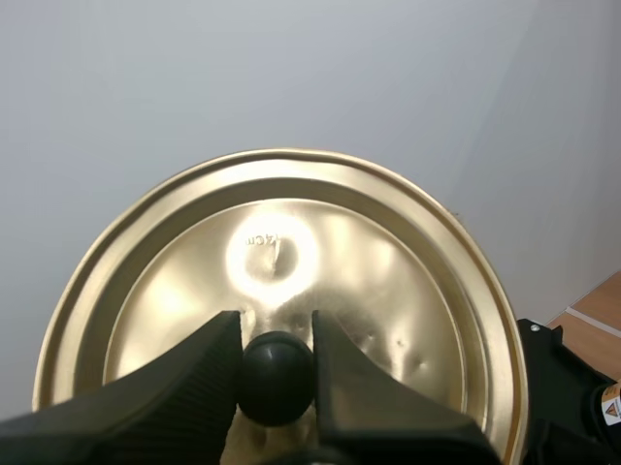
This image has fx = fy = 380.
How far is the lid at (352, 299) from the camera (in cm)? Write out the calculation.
True size ≈ 15.4 cm
Edge pixels: (77, 268), (512, 318)
Size in the image = √((512 − 77)² + (318 − 268)²) = 438 px
Distance = focal length × true size ÷ size in the image = 380 × 15.4 ÷ 438 = 13.4 cm
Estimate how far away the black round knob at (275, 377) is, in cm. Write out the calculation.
True size ≈ 2.7 cm
Edge pixels: (275, 331), (275, 425)
Size in the image = 425 − 331 = 94 px
Distance = focal length × true size ÷ size in the image = 380 × 2.7 ÷ 94 = 10.9 cm
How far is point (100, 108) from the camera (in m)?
0.35
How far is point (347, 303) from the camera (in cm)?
14.1
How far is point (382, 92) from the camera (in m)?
0.45
